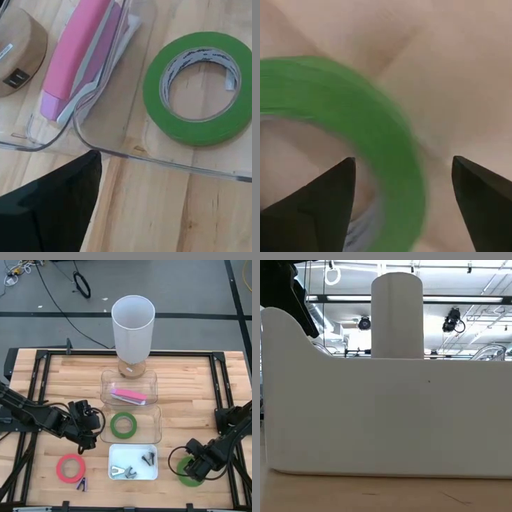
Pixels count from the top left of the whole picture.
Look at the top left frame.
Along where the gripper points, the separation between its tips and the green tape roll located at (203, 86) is 163 mm.
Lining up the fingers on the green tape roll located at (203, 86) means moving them 35 mm to the right and 0 mm up.
